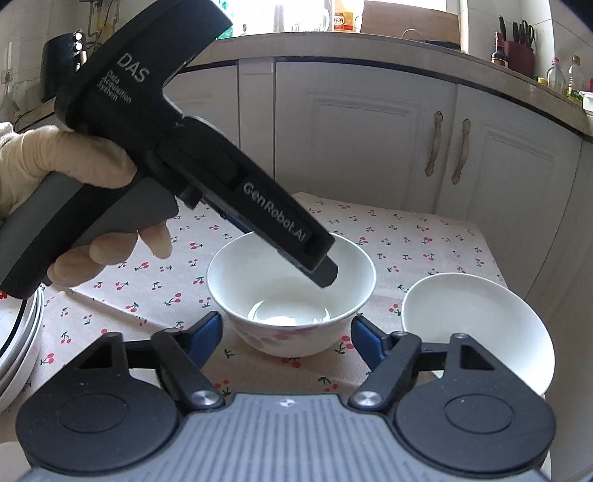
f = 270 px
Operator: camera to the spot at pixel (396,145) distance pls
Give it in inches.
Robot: 19.8
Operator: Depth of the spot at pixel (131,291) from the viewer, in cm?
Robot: 23.3
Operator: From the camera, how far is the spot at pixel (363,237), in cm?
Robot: 31.4
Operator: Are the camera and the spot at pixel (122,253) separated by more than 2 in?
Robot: Yes.
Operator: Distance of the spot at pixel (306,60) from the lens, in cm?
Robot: 45.9
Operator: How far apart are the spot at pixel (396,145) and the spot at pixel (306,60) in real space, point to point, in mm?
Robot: 254
